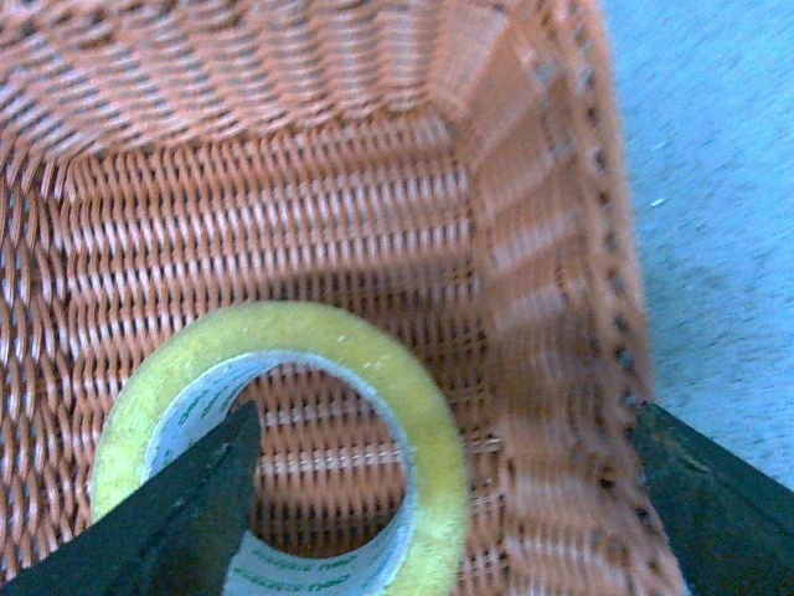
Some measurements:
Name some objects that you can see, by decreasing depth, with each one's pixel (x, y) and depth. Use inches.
- brown woven basket: [444, 175]; 7.6 in
- yellow tape roll: [189, 385]; 5.5 in

